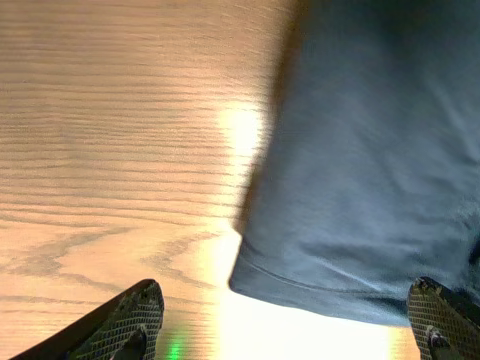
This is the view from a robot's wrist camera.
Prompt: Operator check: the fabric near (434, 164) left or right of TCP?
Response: right

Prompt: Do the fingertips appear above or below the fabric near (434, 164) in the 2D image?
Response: below

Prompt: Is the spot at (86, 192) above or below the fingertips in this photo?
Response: above

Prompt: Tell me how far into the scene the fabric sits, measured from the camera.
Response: about 7.9 in

